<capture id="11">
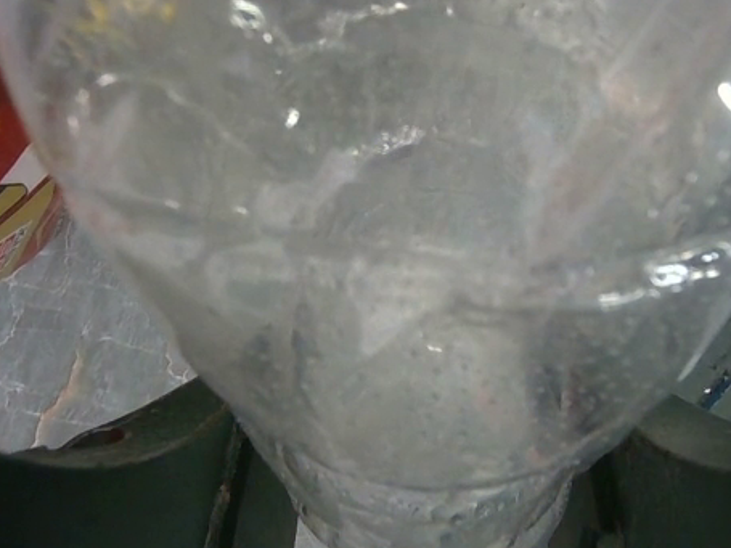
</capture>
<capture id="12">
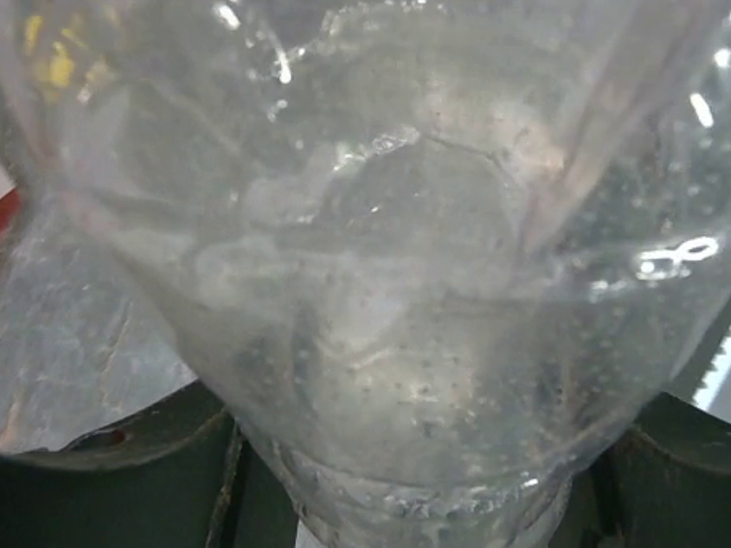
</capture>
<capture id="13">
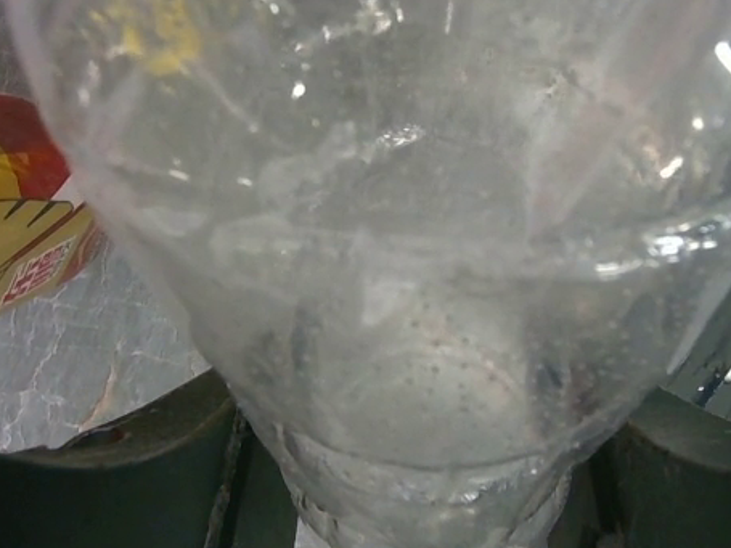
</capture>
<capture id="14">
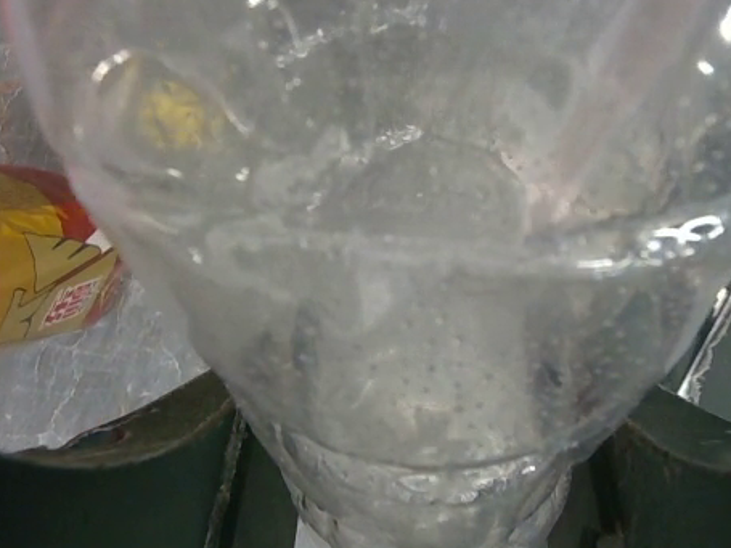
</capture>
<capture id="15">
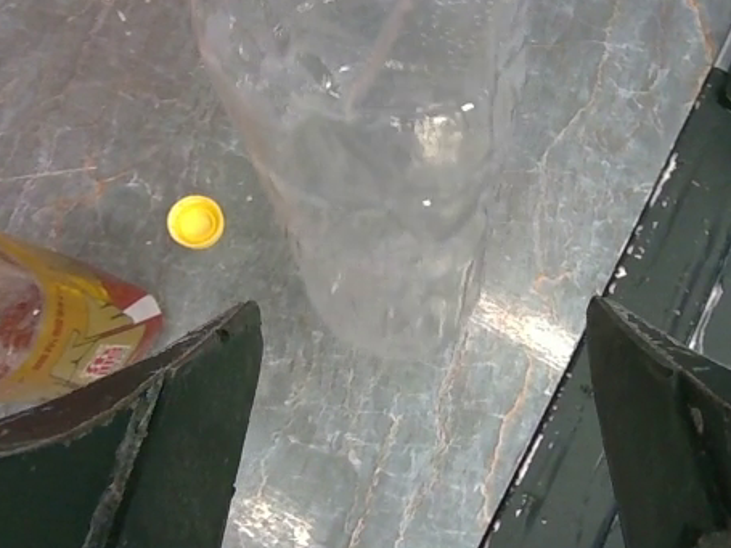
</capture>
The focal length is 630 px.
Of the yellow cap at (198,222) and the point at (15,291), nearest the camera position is the point at (15,291).
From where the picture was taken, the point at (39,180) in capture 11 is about 8in away.
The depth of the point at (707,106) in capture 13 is 11in.
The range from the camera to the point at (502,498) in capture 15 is 14in.
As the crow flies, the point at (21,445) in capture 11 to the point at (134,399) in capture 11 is 2in.
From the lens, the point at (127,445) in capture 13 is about 3in away.
